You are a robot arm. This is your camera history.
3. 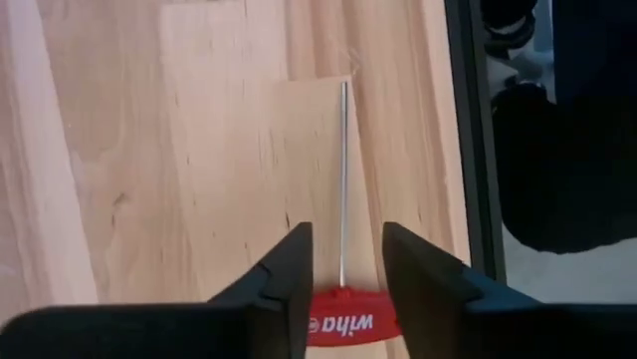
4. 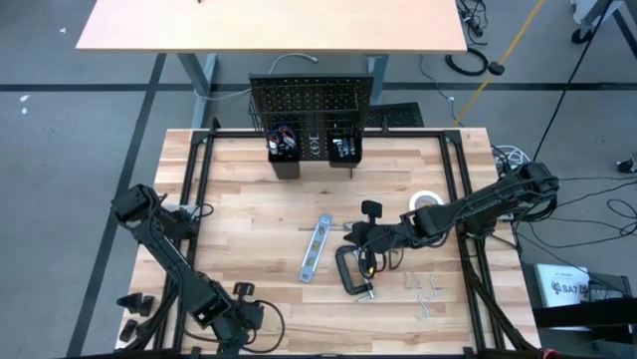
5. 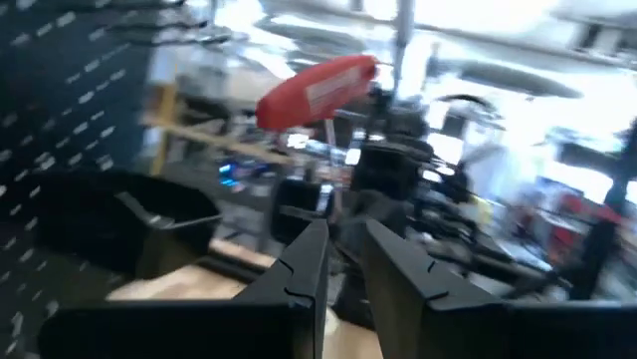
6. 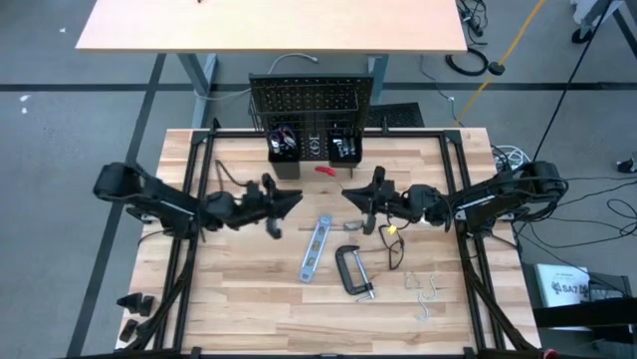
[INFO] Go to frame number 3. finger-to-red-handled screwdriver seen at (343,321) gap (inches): 2.3
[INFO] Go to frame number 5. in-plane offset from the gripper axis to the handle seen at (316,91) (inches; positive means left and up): (0.5, 1.7)
